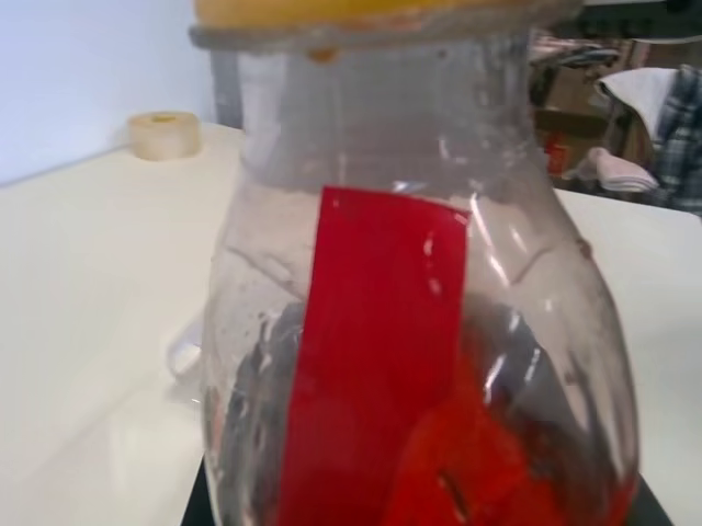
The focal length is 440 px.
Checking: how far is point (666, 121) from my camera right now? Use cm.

102.7cm

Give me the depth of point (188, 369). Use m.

0.287m

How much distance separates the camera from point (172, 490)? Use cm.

21.9cm

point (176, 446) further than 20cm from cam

yes

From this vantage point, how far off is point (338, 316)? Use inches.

2.5in

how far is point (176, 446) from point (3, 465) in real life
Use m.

0.089m

